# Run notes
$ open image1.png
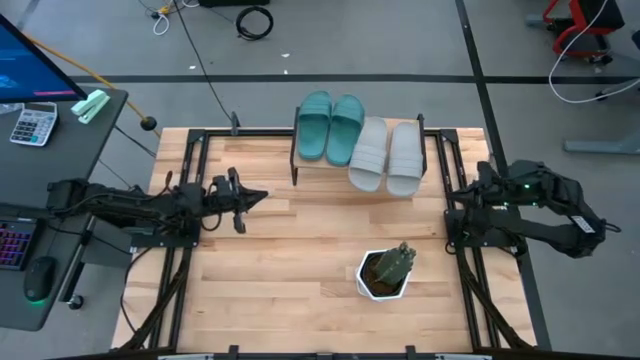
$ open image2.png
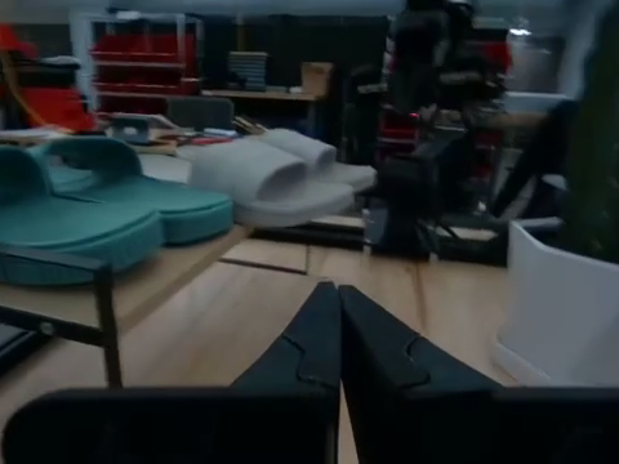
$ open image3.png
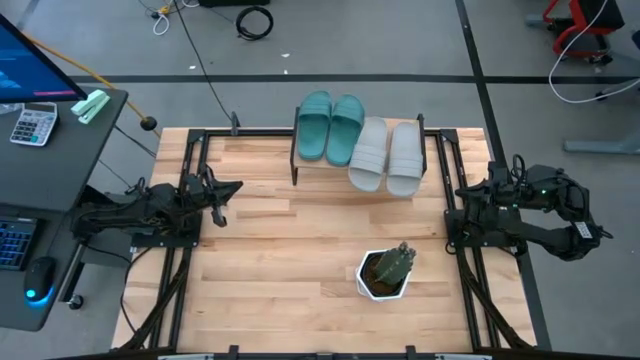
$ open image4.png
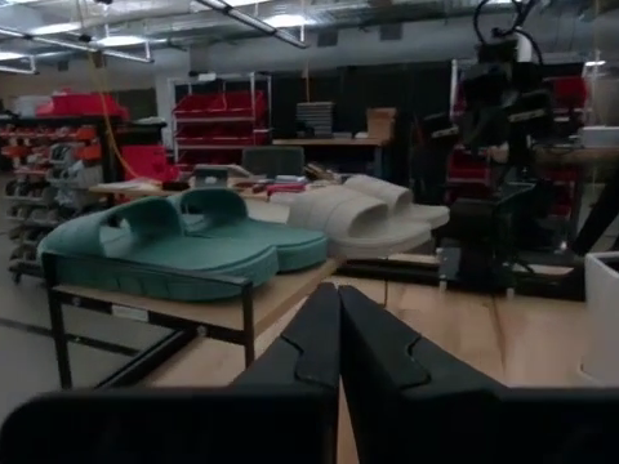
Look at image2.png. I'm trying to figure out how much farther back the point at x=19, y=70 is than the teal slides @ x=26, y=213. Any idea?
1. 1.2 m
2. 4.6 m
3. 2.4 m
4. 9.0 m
3

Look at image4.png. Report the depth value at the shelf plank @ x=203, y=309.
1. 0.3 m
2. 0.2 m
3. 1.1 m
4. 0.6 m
1

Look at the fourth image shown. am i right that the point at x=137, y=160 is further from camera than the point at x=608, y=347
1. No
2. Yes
2

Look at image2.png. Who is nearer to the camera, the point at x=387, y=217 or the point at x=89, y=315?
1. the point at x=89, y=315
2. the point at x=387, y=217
1

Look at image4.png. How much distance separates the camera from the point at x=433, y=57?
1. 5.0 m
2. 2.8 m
1

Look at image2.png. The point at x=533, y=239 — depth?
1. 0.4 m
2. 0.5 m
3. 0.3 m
1

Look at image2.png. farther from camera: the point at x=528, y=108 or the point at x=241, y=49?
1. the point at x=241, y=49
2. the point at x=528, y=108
1

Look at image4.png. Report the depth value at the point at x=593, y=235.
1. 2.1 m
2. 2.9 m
1

